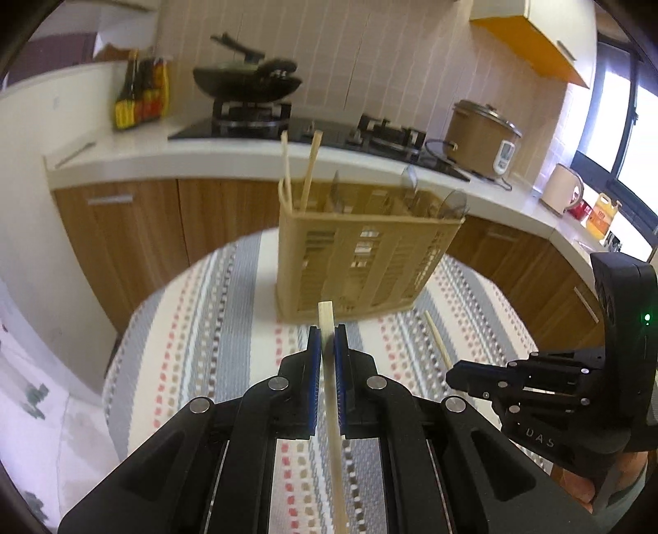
- How far back from the lens is the point at (x=468, y=233)?
- 580 millimeters or so.
- Report the depth value at the point at (x=432, y=310).
- The camera is 340 millimeters from the point at (x=432, y=310).
- Along the viewing direction, how far away is the point at (x=402, y=255)?
- Roughly 247 millimeters.
- Range to the point at (x=273, y=424)?
- 67 millimeters or so.
- camera distance: the point at (x=370, y=76) less than the point at (x=376, y=355)? (Y/N)
- N
- Work out how far the point at (x=142, y=259) is from the point at (x=432, y=310).
- About 636 millimeters.
- For this image, determine the depth of the point at (x=142, y=259).
- Its depth is about 503 millimeters.
